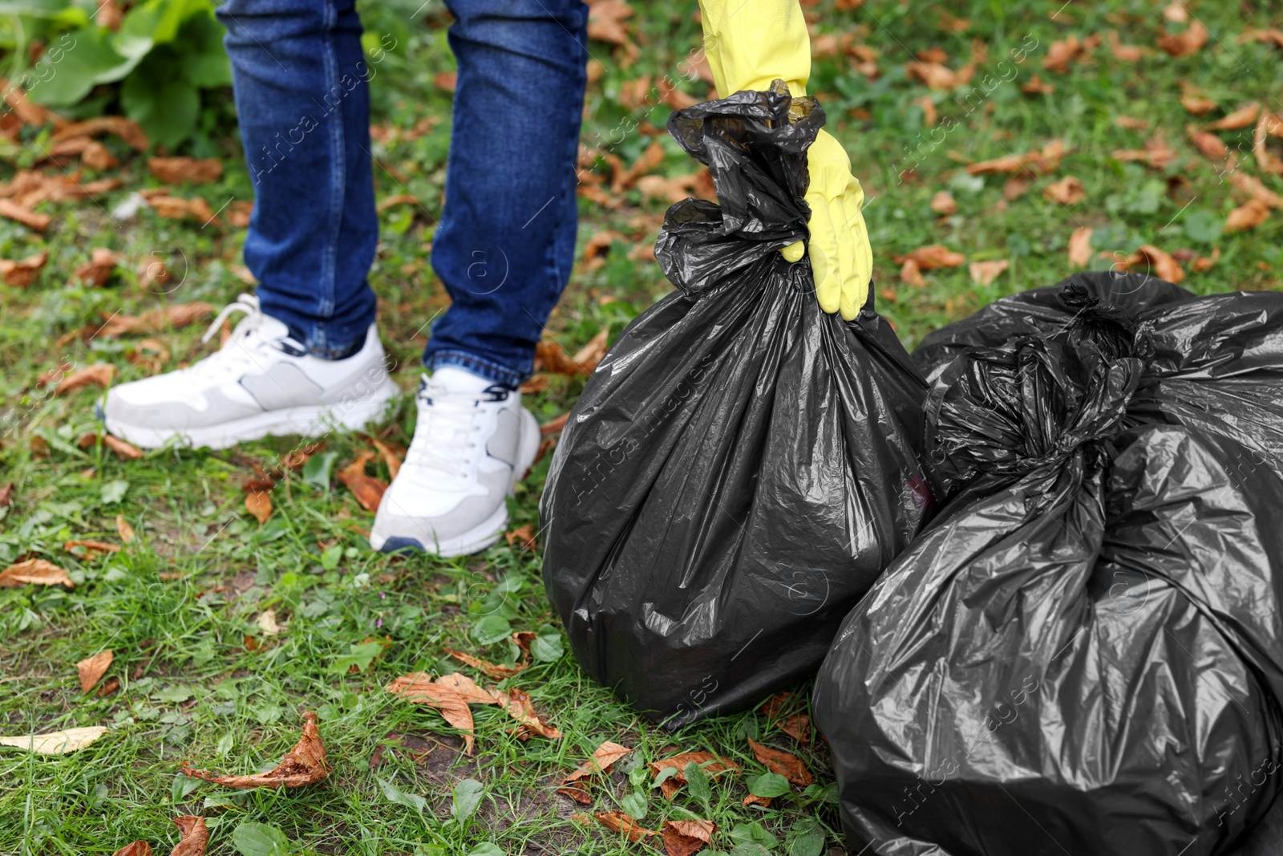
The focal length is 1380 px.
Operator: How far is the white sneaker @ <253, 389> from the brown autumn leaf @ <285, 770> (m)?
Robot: The distance separating the white sneaker @ <253, 389> and the brown autumn leaf @ <285, 770> is roughly 0.4 m.
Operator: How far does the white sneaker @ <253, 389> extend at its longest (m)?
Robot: Along its longest axis, the white sneaker @ <253, 389> measures 0.3 m.
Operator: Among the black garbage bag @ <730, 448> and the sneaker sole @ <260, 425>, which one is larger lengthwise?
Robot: If the black garbage bag @ <730, 448> and the sneaker sole @ <260, 425> were placed side by side, the bigger would be the black garbage bag.
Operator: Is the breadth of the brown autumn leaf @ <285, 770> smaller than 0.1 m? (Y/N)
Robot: Y.
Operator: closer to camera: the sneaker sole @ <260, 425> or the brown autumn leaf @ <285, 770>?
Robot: The nearer to the camera, of the sneaker sole @ <260, 425> and the brown autumn leaf @ <285, 770>, is the brown autumn leaf.
